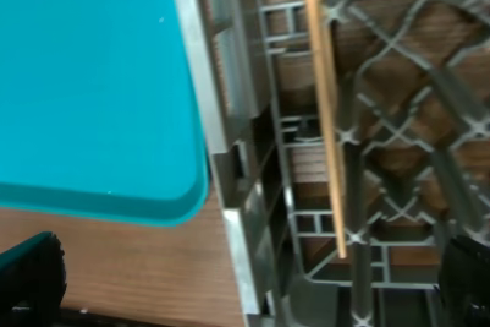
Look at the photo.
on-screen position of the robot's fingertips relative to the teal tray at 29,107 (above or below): below
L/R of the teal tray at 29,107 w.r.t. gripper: left
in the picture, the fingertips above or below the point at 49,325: above
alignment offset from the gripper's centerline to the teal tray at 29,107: 18.3 cm left, 6.1 cm down
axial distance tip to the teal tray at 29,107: 22.2 cm
